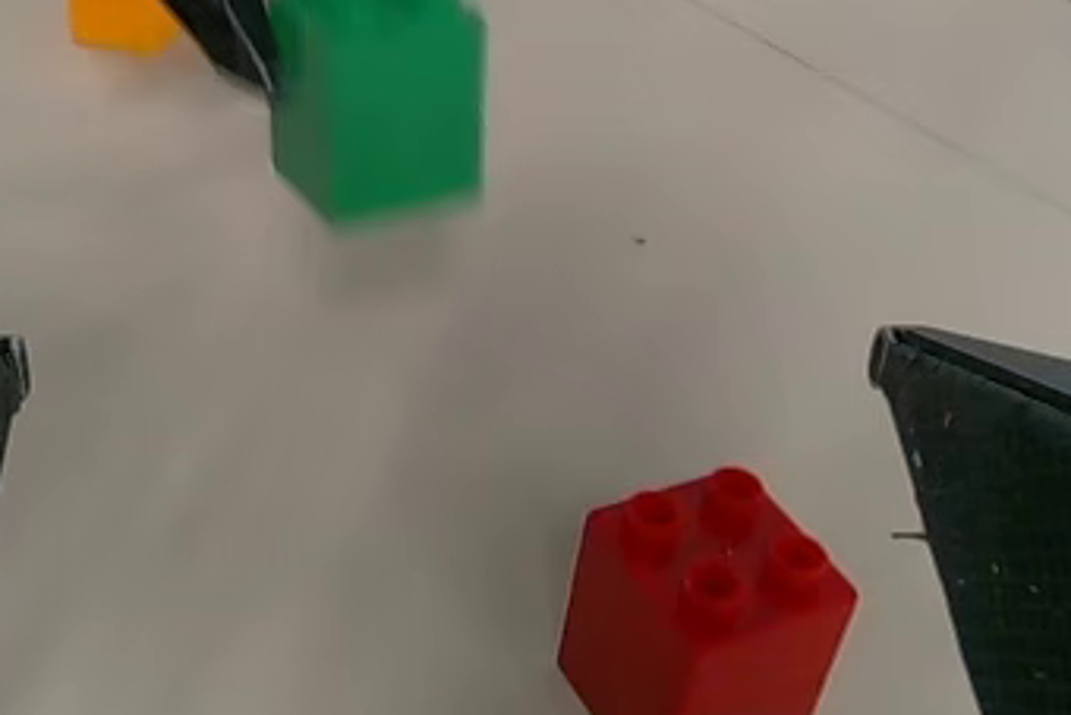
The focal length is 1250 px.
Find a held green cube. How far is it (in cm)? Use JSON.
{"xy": [376, 89], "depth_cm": 23.8}
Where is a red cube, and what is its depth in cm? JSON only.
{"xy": [707, 631], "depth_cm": 18.1}
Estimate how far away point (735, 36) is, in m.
0.463
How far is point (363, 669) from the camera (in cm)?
21.7
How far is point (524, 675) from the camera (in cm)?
21.7
